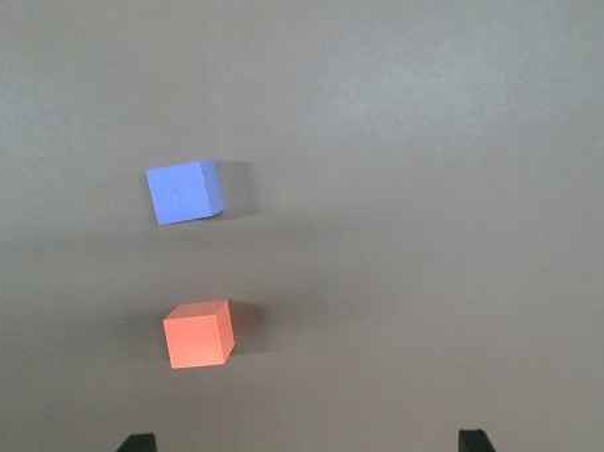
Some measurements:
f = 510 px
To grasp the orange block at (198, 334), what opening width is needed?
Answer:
7.9cm wide.
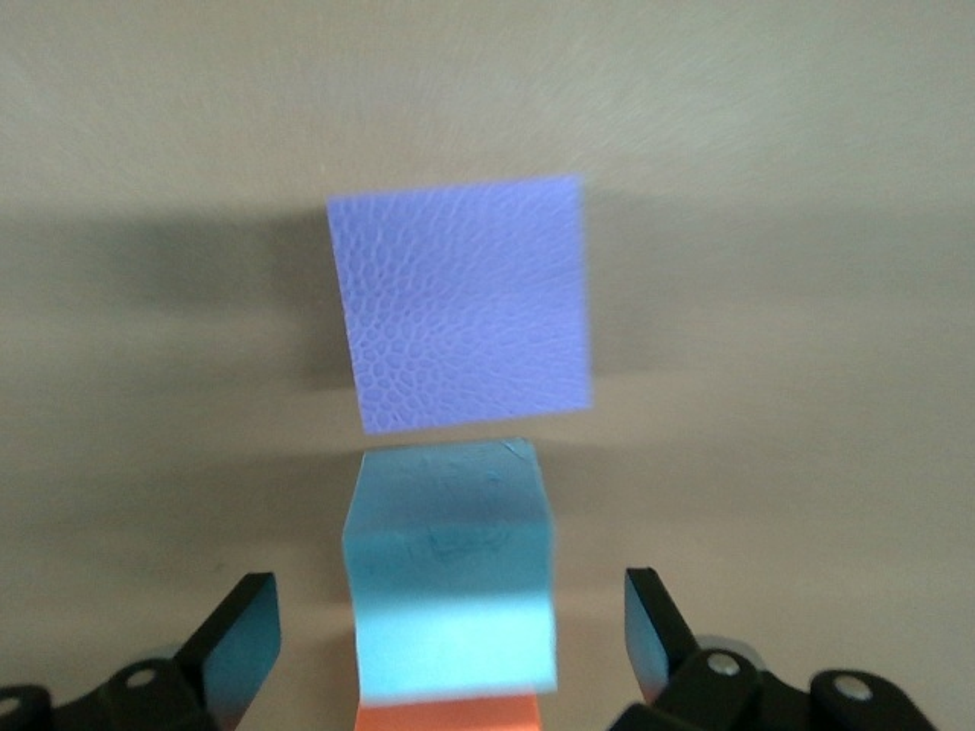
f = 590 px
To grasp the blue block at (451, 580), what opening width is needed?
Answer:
5.3cm wide.
